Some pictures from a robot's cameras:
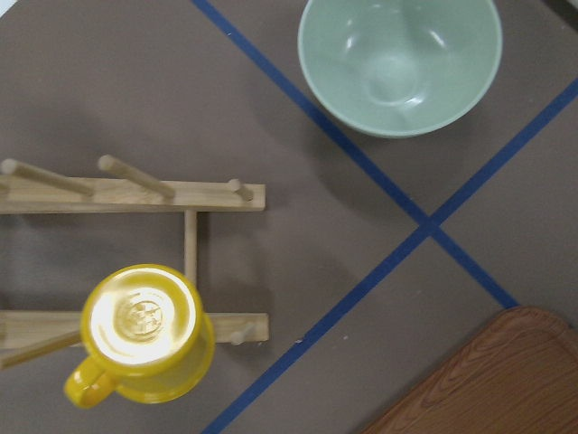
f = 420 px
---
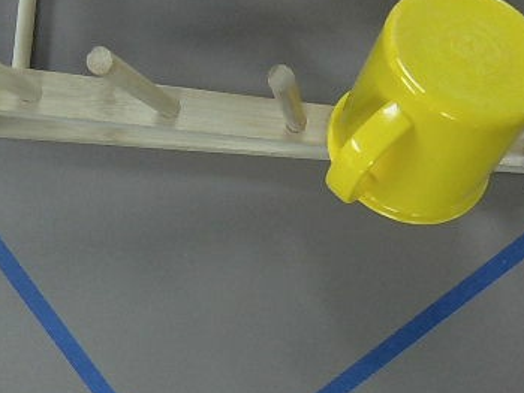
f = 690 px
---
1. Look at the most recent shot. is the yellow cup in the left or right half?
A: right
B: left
A
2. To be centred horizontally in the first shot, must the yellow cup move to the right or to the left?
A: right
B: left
A
